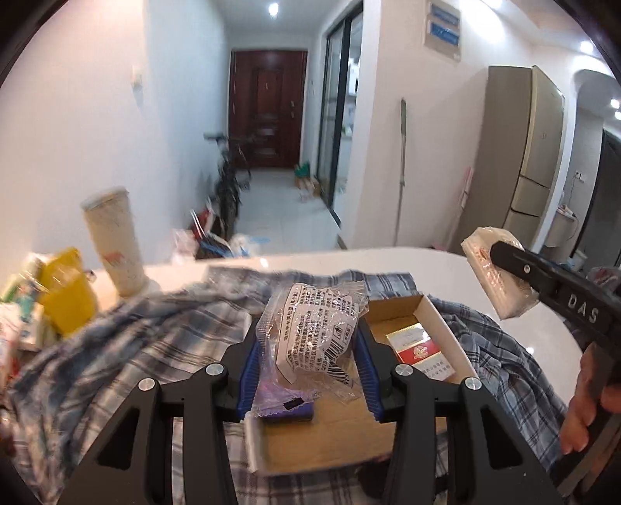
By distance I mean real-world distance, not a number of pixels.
The direct distance between pixel [280, 110] and pixel [331, 299] works out to 4.07 meters.
A straight line from pixel [210, 110] to pixel [363, 364] would be 2.96 meters long.
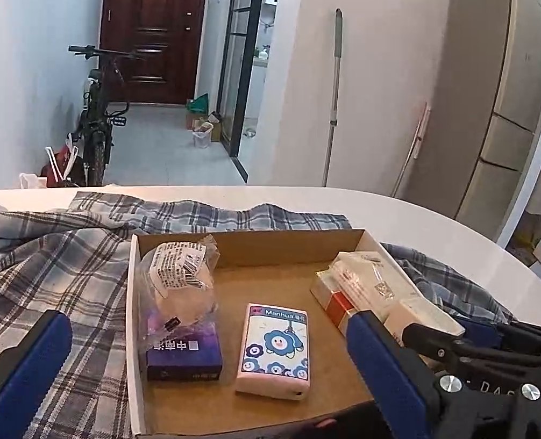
The direct distance between pixel [52, 138] and pixel [368, 75] works out to 1.99 meters.
A straight line from pixel [347, 273] to pixel [395, 280] would be 0.04 meters long.
